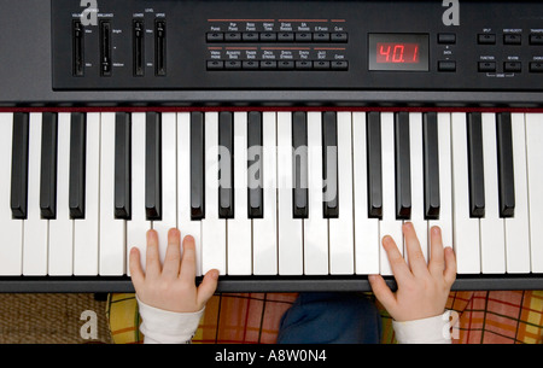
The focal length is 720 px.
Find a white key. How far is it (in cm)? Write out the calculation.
Position in the image: (270, 204)
Edges: (264, 274), (270, 112)
Apparent size = √((270 − 264)² + (274 − 112)²) = 162 px
Actual size ≈ 14.9 cm
Depth = focal length × actual size ÷ apparent size = 720 × 14.9 ÷ 162 = 66.2 cm
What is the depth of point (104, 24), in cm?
66.1
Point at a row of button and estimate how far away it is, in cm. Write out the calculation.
Position in the image: (276, 36)
Edges: (206, 36), (348, 36)
Apparent size = 348 − 206 = 142 px
Actual size ≈ 12.9 cm
Depth = focal length × actual size ÷ apparent size = 720 × 12.9 ÷ 142 = 65.4 cm
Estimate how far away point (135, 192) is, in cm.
66.2
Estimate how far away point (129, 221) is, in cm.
66.4
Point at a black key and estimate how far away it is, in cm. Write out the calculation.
Position in the image: (48, 167)
Edges: (47, 218), (50, 112)
Apparent size = √((50 − 47)² + (218 − 112)²) = 106 px
Actual size ≈ 9.8 cm
Depth = focal length × actual size ÷ apparent size = 720 × 9.8 ÷ 106 = 66.6 cm
